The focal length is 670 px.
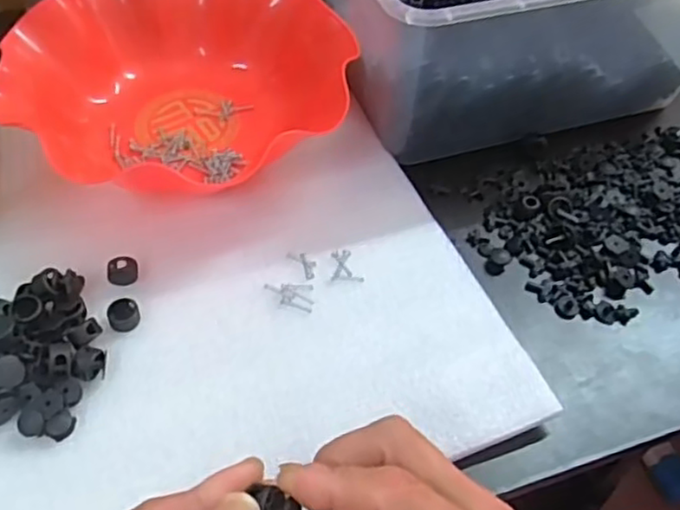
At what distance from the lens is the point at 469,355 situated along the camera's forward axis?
0.374 m

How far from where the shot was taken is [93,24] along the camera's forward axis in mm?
469

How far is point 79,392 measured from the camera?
0.340 m

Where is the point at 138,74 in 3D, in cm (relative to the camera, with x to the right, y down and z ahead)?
(-15.1, -13.5, 48.3)

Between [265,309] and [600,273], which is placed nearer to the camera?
[265,309]

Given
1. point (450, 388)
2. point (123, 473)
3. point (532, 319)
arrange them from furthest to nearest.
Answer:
point (532, 319), point (450, 388), point (123, 473)

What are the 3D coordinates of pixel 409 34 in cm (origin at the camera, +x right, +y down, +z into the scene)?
(4.1, -13.0, 38.5)

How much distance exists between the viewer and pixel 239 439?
1.113 ft

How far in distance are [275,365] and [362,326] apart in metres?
0.054

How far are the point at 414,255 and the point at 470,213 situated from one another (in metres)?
0.063

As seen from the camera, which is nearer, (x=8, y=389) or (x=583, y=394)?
(x=8, y=389)

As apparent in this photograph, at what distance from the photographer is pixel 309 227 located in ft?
1.386

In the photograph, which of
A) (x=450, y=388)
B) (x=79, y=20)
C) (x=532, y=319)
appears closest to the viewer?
(x=450, y=388)

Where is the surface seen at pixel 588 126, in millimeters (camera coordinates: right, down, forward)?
(187, -98, 505)

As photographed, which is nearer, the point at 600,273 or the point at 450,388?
the point at 450,388

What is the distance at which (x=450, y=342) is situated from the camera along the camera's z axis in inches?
14.89

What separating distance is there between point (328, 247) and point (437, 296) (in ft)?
0.235

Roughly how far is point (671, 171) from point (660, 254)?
0.083m

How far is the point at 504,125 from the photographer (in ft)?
1.538

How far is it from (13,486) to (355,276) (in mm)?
205

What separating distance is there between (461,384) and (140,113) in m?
0.291

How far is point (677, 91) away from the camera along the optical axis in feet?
1.729

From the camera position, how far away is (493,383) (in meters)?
0.362
